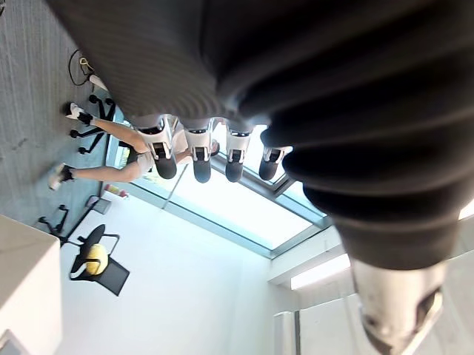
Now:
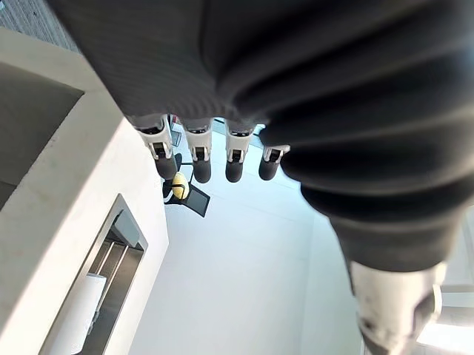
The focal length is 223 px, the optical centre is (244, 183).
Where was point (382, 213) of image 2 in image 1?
on the gripper
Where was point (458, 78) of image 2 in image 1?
on the gripper
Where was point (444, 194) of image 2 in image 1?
on the gripper
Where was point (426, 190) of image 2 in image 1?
on the gripper
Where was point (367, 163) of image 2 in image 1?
on the gripper
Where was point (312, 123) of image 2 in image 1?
on the gripper
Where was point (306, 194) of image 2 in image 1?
on the gripper
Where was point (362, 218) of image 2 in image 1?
on the gripper
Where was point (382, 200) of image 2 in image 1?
on the gripper
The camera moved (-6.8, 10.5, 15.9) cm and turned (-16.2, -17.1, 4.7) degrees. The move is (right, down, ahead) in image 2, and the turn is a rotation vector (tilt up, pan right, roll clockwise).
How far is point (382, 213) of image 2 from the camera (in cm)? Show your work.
In image 1: it moves with the camera, so can't triangulate
Estimated depth ≈ 6.8 cm
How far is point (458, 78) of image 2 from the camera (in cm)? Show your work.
In image 1: it moves with the camera, so can't triangulate
Estimated depth ≈ 5.0 cm
